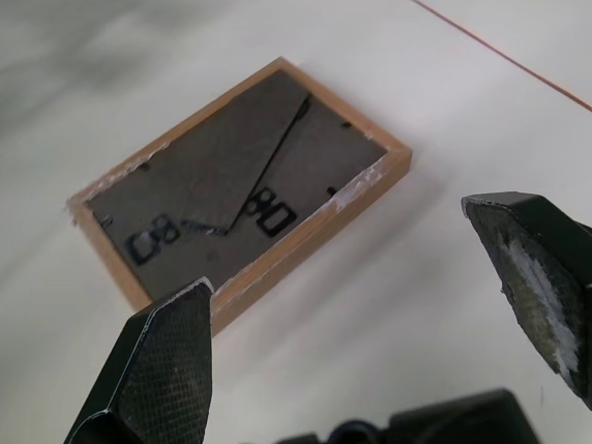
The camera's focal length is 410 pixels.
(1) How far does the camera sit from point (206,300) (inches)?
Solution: Around 4.1 inches.
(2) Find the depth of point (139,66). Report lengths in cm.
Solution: Around 32.6 centimetres.
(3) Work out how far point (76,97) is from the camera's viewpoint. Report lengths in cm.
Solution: Around 32.1 centimetres.
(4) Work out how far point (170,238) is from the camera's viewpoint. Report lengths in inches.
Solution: Around 8.7 inches.
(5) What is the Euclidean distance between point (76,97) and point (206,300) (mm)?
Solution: Around 289 millimetres.
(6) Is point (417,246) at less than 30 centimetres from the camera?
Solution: Yes.
